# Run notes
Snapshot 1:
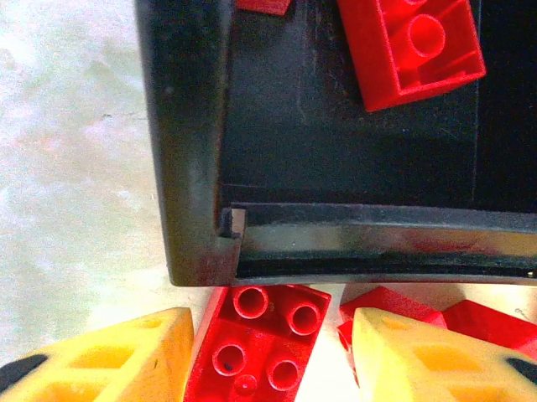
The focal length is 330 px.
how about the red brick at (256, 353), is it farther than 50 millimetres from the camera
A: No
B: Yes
B: Yes
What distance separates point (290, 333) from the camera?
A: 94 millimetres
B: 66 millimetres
A: 94 millimetres
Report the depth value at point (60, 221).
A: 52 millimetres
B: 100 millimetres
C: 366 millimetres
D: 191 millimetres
B: 100 millimetres
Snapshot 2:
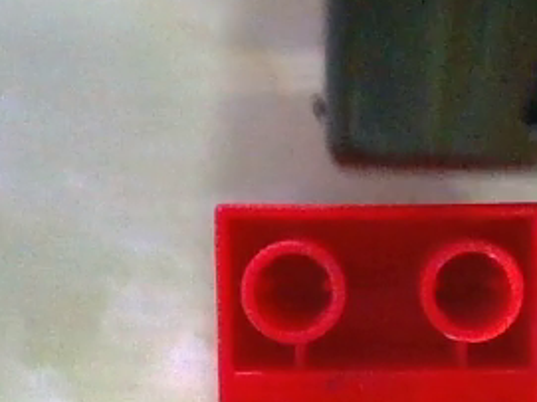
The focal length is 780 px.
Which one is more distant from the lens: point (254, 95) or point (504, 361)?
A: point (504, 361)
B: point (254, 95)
B: point (254, 95)
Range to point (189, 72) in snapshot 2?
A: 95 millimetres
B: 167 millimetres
A: 95 millimetres
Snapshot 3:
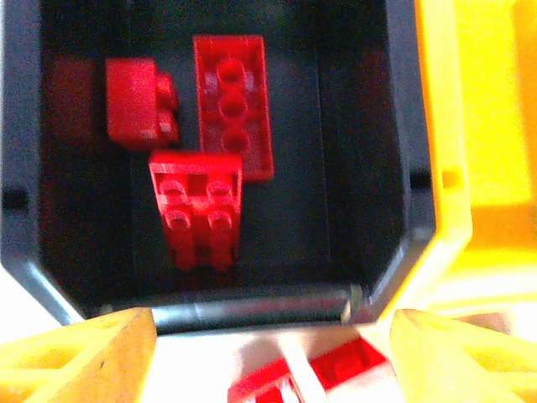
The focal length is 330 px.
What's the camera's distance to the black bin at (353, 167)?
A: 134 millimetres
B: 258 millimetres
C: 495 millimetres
A: 134 millimetres
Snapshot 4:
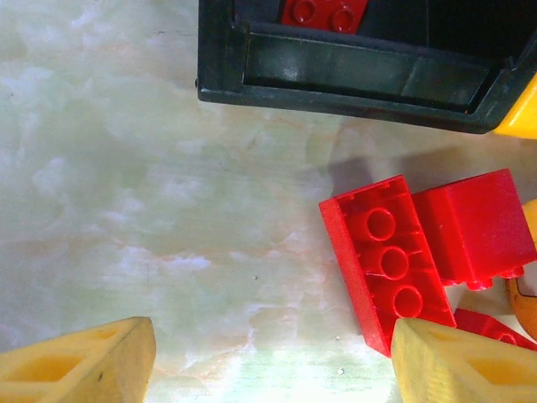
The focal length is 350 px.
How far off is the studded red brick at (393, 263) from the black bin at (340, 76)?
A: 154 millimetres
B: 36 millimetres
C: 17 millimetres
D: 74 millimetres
D: 74 millimetres
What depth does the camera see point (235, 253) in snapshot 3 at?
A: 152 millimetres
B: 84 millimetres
A: 152 millimetres
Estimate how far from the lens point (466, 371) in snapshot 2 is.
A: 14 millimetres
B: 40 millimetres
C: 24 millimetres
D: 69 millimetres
D: 69 millimetres
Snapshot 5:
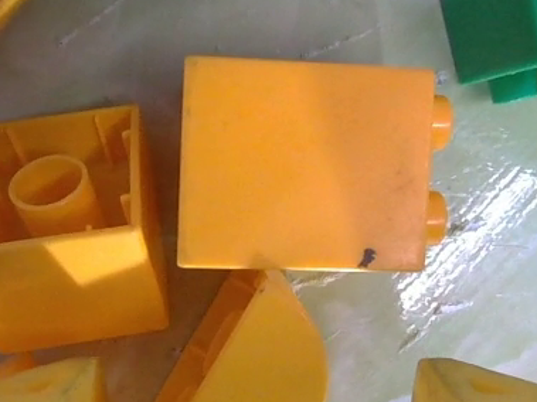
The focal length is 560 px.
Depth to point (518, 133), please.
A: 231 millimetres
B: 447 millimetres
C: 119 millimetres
C: 119 millimetres
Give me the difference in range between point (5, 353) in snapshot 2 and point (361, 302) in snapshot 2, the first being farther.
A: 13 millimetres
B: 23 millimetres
B: 23 millimetres
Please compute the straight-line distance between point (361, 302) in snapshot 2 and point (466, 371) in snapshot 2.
12 millimetres
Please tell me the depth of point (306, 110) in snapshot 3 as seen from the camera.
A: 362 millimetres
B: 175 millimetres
B: 175 millimetres
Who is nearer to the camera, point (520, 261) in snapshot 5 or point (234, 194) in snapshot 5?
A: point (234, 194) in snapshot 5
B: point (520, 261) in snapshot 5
A: point (234, 194) in snapshot 5
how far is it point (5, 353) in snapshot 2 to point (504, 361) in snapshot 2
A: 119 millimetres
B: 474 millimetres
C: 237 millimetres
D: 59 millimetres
D: 59 millimetres
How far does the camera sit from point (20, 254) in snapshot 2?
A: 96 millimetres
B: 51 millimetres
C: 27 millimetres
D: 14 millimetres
A: 96 millimetres
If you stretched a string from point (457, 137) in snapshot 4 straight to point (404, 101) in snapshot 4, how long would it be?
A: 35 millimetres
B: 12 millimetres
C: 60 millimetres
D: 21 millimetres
C: 60 millimetres
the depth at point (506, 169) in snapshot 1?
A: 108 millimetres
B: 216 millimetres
A: 108 millimetres
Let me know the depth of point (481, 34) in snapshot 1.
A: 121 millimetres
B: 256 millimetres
A: 121 millimetres
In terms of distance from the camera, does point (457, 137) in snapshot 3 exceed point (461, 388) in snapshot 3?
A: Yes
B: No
A: Yes
